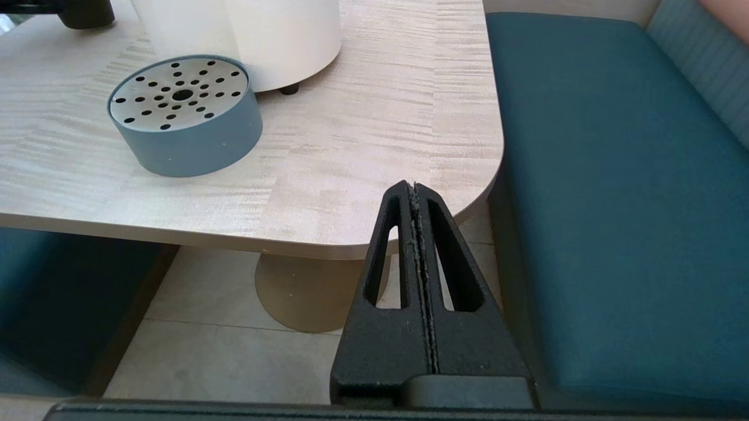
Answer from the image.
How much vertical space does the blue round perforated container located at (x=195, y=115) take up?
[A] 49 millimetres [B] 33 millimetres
[A]
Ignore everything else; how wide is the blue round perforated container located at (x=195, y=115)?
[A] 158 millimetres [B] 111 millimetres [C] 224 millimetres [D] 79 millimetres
[B]
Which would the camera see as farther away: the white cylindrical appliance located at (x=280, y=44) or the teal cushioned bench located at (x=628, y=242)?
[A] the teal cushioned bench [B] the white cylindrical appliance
[A]
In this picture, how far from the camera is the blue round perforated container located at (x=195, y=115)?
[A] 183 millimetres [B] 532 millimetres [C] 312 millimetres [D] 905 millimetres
[C]
